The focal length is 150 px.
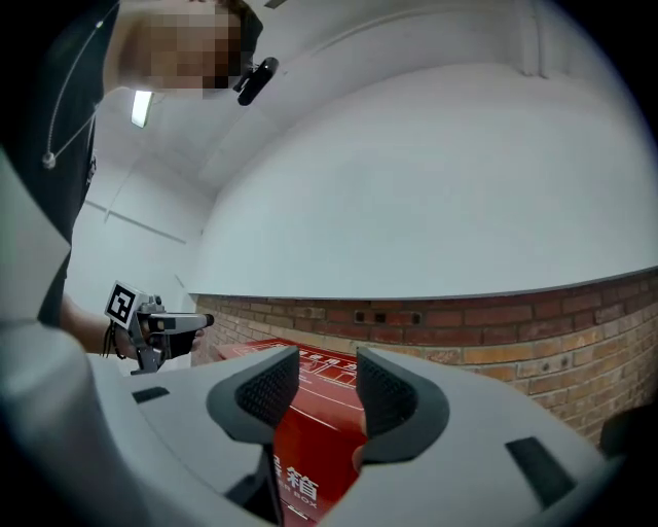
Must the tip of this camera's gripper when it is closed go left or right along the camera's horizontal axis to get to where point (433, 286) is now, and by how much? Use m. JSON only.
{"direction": "right", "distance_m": 0.263}

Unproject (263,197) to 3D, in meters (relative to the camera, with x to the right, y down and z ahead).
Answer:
(-0.475, -0.491, 1.032)

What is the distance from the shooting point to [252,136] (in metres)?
1.423

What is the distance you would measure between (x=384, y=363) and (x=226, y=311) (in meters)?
1.474

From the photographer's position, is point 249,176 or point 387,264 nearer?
point 387,264

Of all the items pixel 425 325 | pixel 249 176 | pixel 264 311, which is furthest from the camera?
pixel 249 176

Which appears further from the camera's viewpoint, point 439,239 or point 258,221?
point 258,221

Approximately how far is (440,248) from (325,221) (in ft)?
1.366

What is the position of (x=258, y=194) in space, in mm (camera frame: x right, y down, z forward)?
(-560, -562, 1114)

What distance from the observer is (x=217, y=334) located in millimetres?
1201

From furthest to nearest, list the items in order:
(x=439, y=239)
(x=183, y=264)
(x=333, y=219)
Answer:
(x=183, y=264) > (x=333, y=219) > (x=439, y=239)

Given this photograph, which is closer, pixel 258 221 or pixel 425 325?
pixel 425 325

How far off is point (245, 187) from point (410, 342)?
1813 mm

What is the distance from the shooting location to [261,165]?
4.402ft

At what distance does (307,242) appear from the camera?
62.8cm

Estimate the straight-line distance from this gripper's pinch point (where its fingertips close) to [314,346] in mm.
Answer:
606

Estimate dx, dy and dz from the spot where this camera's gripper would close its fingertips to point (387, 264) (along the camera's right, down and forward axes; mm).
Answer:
(171, -55, 317)

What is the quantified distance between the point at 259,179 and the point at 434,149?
4.341 feet

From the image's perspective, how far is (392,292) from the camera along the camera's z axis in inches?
15.39

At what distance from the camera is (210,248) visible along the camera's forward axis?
4.980 feet

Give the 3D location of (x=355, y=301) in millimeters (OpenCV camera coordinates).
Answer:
(100, 139, 583)

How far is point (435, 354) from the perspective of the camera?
15.18 inches

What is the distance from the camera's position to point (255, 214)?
1.015m

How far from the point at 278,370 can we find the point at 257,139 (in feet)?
7.368

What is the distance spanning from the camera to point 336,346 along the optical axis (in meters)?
0.573

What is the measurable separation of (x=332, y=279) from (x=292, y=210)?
458 mm

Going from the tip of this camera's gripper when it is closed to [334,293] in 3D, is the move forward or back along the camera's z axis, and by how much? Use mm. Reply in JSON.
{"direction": "forward", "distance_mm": 379}
